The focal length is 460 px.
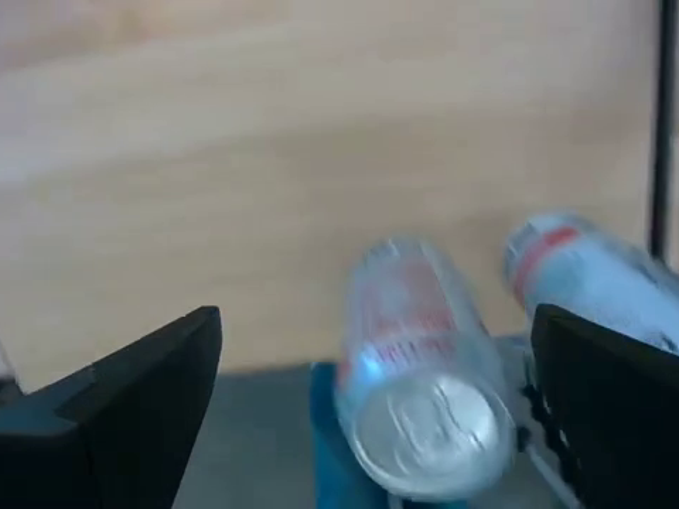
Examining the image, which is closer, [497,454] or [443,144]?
[497,454]

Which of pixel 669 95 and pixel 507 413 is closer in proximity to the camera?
pixel 507 413

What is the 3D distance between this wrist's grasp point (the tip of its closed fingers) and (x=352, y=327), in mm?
87

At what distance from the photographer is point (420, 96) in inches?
9.36

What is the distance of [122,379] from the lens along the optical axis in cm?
7.1

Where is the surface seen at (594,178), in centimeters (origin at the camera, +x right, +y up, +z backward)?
(14.0, 4.2, -25.2)

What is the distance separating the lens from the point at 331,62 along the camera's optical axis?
0.766 ft

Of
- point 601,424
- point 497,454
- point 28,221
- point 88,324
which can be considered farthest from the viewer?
point 88,324

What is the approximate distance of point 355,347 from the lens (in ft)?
0.583

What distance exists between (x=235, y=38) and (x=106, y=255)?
14.4cm

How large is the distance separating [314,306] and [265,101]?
120mm

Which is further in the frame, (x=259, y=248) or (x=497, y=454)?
(x=259, y=248)

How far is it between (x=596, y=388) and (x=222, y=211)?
0.215 metres

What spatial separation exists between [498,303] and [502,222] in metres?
0.051

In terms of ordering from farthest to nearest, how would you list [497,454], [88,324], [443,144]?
[88,324], [443,144], [497,454]

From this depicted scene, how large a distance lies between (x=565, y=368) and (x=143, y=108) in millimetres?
235

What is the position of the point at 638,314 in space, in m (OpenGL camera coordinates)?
(0.099, -0.020, -0.151)

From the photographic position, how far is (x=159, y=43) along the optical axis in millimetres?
233

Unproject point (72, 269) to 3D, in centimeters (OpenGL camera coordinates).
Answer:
(-16.1, -0.9, -27.6)

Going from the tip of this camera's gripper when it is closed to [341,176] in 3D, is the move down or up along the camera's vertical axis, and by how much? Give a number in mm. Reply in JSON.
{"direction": "up", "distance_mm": 61}

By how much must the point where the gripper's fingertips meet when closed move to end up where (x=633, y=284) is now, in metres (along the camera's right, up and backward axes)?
(0.095, 0.008, -0.056)

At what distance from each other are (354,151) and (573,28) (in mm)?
124

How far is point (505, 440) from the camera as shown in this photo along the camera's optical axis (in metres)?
0.160

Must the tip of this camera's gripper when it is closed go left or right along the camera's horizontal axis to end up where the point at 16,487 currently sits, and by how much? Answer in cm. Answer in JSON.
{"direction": "left", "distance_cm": 4.5}

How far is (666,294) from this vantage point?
15.4cm

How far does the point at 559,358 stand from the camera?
9.4 cm

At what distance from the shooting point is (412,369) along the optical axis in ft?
0.520
